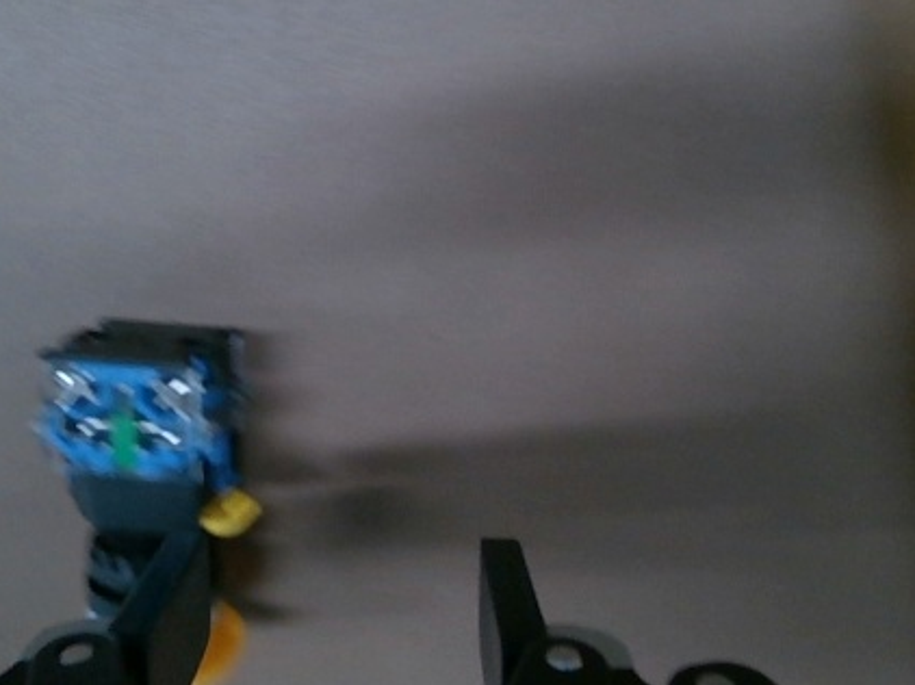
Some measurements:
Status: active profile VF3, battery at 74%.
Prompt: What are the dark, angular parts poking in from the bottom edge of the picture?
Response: They are the black jaws of the gripper.

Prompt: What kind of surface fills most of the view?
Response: It is a plain, smooth grey surface with soft shadows across it.

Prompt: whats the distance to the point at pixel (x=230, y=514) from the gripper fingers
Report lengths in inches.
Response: 1.1 inches

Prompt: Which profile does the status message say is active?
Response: The active profile is VF3.

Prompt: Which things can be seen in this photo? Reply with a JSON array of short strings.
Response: ["blue and black object with a green strip", "small yellow piece", "orange-yellow rounded object", "black gripper jaws", "plain grey surface"]

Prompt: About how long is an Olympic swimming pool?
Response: 50 metres

